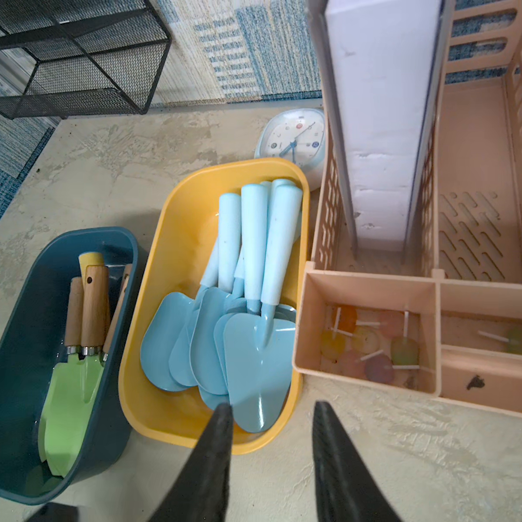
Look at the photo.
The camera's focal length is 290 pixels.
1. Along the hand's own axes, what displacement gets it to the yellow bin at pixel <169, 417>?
Left 89mm, down 142mm and forward 107mm
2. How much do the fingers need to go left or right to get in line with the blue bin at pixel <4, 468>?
Left 269mm
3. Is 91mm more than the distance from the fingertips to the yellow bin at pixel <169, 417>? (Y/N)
N
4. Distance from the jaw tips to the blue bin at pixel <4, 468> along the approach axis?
110mm
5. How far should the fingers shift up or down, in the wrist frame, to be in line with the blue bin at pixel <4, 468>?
Down 220mm
